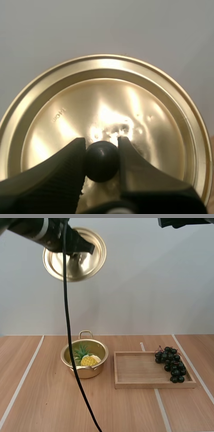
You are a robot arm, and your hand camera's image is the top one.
Estimate the distance that separates the point at (6, 45) and the point at (121, 41).
(A) 16.0cm (B) 27.4cm
(A)
What depth would a depth sensor at the camera report for the point at (173, 65)?
(A) 32.3cm (B) 53.4cm (C) 19.6cm
(A)
need distance the point at (148, 12) to the point at (179, 7)
(A) 5.7cm (B) 3.2cm
(A)
I want to know how far the point at (121, 41) is from the camera.
(A) 26.5cm (B) 16.1cm (C) 43.6cm
(A)
The point at (179, 7) is how far from the camera?
(A) 57.2cm (B) 26.5cm
(B)
What's the camera depth reading for the point at (158, 57)?
(A) 106.8cm (B) 30.2cm (C) 56.8cm
(B)
Say whether the point at (148, 12) is located less than 20cm from the camera that shot this.
(A) No (B) Yes
(A)
